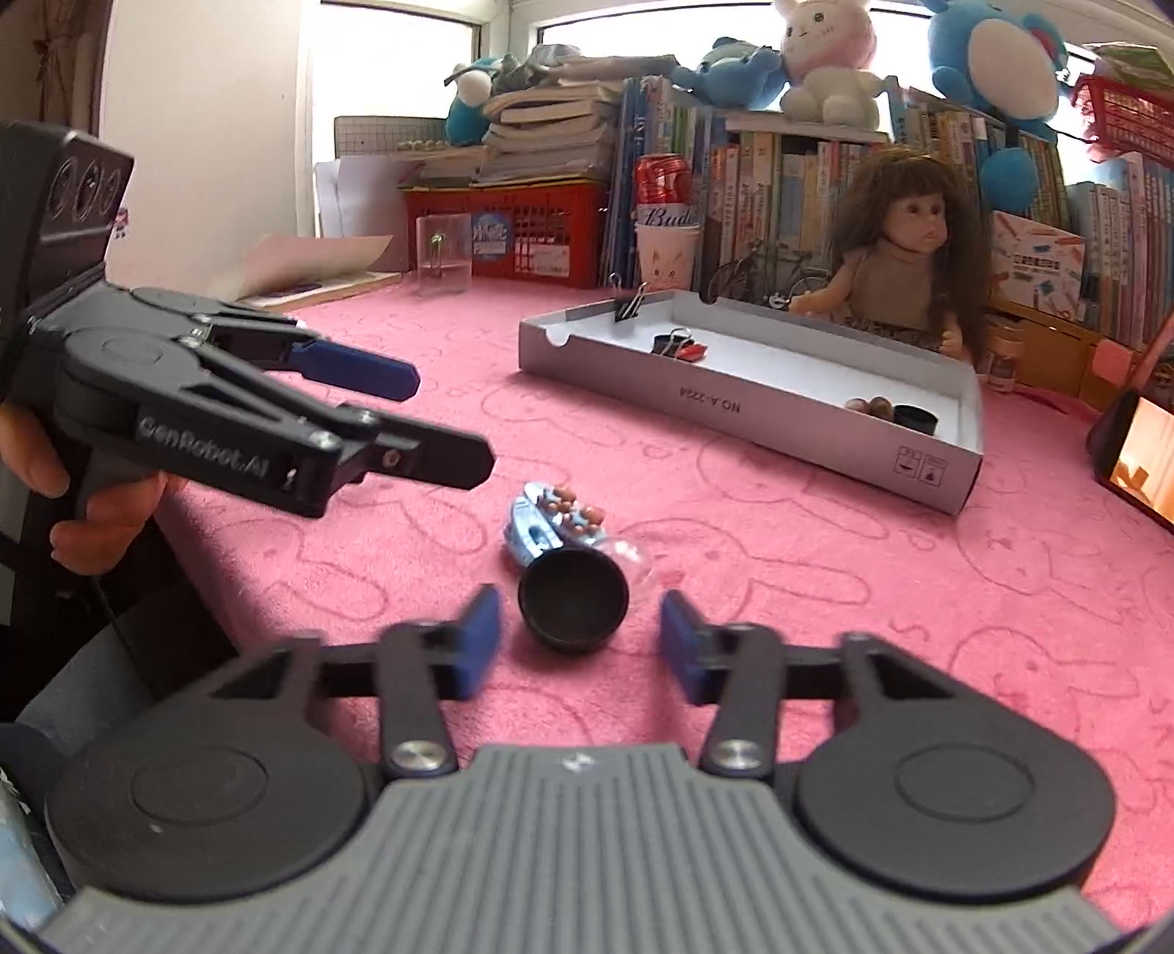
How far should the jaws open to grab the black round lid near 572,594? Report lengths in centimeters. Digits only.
3.1
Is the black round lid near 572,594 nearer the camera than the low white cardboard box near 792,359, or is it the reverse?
black round lid
